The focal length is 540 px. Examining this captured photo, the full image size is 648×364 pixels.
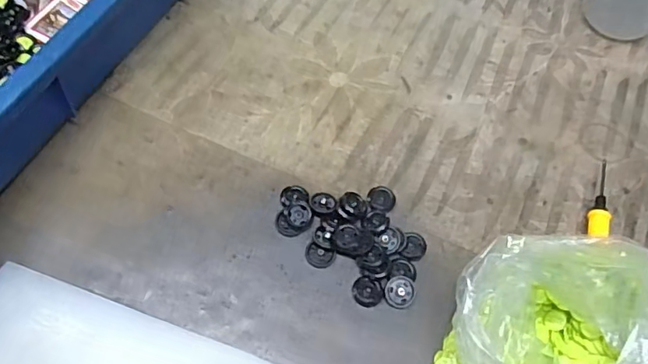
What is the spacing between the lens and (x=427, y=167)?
1.328ft

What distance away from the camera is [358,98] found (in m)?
0.429

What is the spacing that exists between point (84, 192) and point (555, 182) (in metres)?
0.343

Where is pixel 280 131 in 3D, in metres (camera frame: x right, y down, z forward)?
(-0.033, -0.038, 0.408)

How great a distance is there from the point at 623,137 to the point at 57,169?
1.420 ft

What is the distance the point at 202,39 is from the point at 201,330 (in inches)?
9.39

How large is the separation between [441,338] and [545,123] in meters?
0.203

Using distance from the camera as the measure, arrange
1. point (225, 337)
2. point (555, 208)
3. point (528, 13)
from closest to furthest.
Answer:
point (225, 337)
point (555, 208)
point (528, 13)

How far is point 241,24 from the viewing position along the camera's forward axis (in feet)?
1.488

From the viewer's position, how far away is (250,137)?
0.403 metres

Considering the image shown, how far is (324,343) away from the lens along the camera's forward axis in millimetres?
336

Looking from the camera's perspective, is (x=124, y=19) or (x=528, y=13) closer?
(x=124, y=19)

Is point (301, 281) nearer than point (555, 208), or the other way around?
point (301, 281)

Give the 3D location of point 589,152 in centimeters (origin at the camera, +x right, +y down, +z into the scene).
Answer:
(21.0, -2.4, 42.5)

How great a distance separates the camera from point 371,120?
0.421m

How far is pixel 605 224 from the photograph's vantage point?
14.91 inches

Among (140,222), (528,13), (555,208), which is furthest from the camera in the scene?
(528,13)

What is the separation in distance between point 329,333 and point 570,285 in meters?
0.158

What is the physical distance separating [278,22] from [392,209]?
7.67 inches

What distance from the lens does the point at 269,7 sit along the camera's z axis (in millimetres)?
465

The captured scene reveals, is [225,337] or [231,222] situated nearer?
[225,337]

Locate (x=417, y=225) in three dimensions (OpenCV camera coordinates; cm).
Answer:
(6.7, 3.1, 38.0)

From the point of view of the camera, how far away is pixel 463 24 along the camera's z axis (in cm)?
47.6
